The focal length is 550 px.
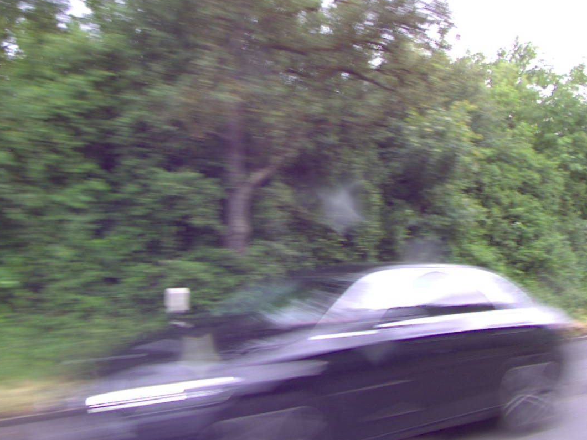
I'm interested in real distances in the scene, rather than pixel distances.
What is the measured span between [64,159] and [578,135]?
1869 cm

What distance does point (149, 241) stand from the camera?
32.7 ft

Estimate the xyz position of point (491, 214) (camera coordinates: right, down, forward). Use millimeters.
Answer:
(5860, -146, 17595)

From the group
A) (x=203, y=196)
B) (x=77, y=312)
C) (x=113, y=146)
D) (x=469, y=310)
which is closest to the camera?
(x=469, y=310)

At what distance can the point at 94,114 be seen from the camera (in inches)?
388

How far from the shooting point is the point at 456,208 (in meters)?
15.2

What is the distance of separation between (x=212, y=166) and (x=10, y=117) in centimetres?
361

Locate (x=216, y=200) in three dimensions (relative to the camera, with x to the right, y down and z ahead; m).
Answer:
(-1.54, -0.38, 10.75)

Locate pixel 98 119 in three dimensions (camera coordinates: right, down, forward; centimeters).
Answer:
(-358, -177, 965)

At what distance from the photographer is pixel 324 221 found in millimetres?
13449

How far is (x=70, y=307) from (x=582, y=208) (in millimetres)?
19836

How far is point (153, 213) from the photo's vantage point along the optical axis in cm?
975

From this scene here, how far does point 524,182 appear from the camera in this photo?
1921 centimetres

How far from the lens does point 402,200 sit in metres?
15.3

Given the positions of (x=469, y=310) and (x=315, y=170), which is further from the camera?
(x=315, y=170)

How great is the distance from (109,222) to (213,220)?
2421 mm

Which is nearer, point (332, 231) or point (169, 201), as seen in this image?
point (169, 201)

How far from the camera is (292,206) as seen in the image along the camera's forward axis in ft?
42.7

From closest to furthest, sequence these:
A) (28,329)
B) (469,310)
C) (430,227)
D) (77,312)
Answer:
(469,310) → (28,329) → (77,312) → (430,227)

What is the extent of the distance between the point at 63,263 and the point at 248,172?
12.1 feet

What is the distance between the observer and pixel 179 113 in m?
9.31

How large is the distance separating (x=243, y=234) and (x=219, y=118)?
7.17ft

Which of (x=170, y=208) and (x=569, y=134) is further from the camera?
(x=569, y=134)
